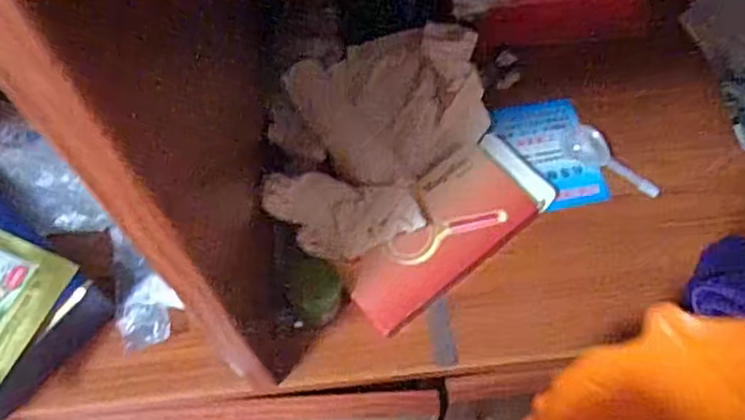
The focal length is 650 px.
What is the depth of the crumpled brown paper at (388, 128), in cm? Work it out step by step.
Edge pixels: (364, 42), (362, 254)
Physical size ~ 17.9 cm
Size in the image = sqrt((364 - 362)**2 + (254 - 42)**2) = 212 px
Distance from the camera = focal length * physical size / size in the image = 650 * 17.9 / 212 = 54.9 cm
